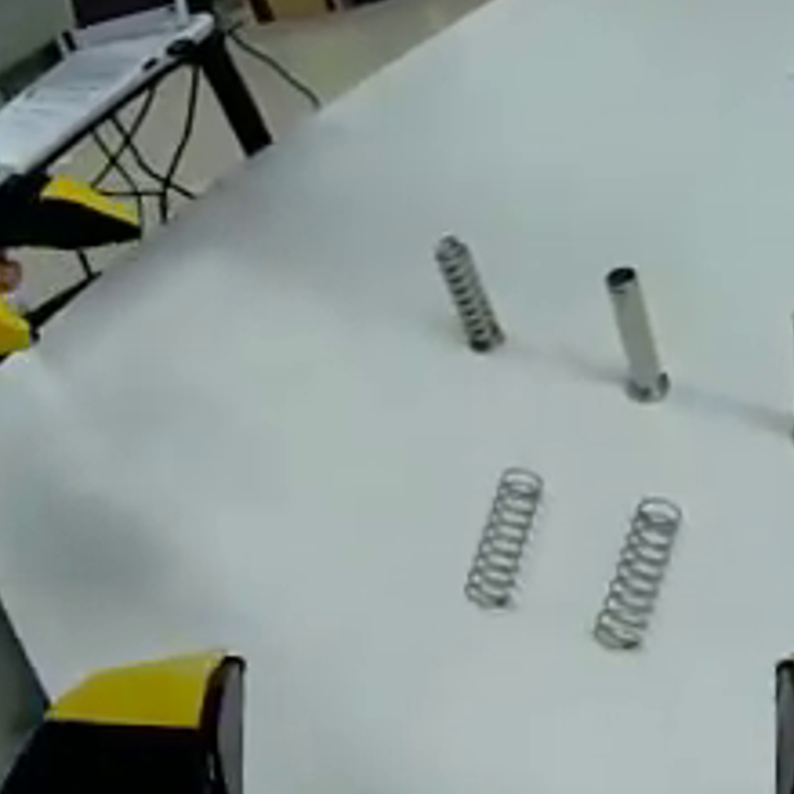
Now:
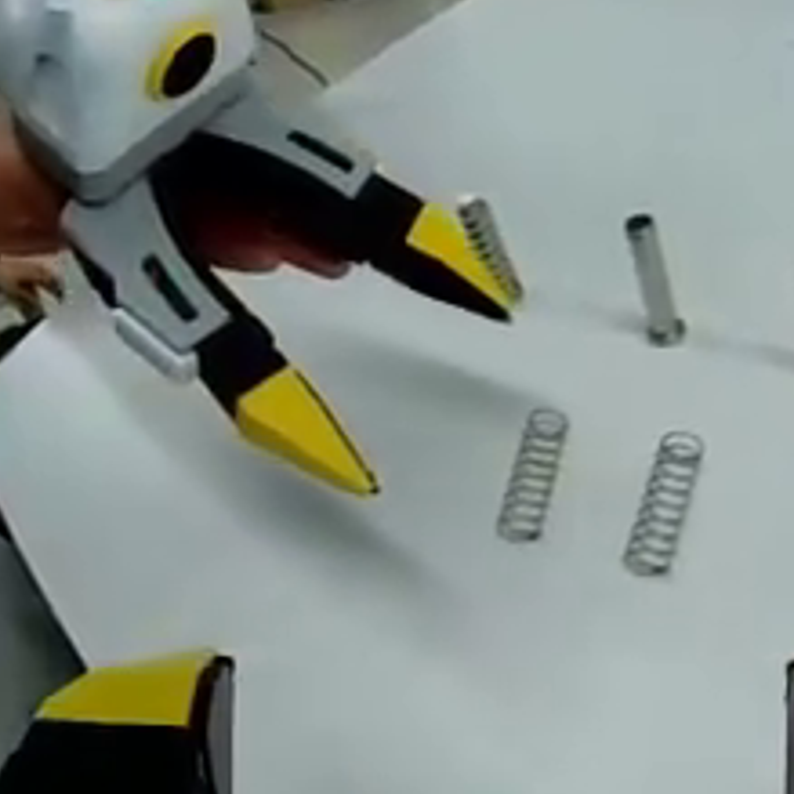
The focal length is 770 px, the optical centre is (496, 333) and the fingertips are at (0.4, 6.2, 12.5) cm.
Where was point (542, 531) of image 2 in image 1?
[511, 597]
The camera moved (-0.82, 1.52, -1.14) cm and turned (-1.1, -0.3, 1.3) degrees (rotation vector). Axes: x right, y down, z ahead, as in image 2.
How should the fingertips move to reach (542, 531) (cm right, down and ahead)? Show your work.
Same point in image 1: (511, 597)
Lens distortion: too large to triangulate
Depth ~ 27.0 cm
Right of the camera ~ 1.6 cm
Down from the camera ~ 7.1 cm
Offset = (right, down, depth) - fingertips = (1.6, 7.1, 27.0) - (0.4, 6.2, 12.5) = (1.2, 0.9, 14.5) cm
Between the fingers? no
